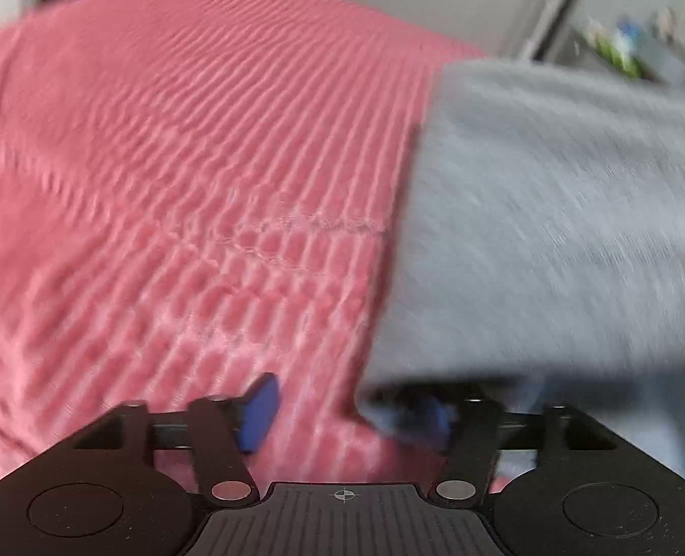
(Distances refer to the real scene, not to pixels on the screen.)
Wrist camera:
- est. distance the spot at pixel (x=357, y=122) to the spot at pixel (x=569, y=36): 156 cm
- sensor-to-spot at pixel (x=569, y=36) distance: 115 cm
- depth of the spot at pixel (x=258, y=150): 24 cm
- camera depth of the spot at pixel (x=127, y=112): 24 cm
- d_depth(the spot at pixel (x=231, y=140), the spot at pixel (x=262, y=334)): 7 cm
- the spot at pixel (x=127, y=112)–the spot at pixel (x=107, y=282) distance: 15 cm
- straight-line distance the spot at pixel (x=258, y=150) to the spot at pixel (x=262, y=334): 13 cm
